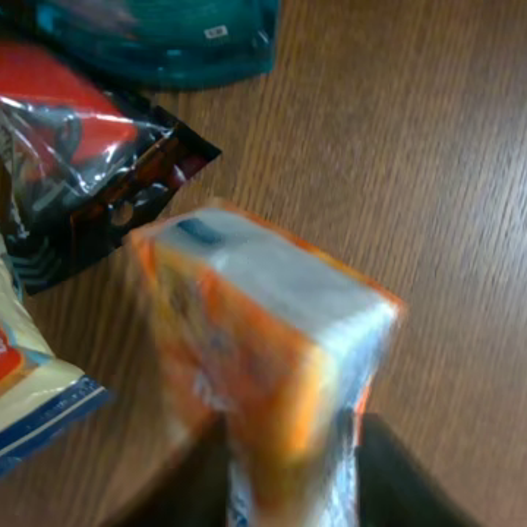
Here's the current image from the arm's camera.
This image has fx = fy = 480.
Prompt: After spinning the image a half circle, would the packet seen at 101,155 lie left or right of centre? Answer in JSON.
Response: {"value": "right"}

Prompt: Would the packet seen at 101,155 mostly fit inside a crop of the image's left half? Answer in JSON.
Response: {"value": "yes"}

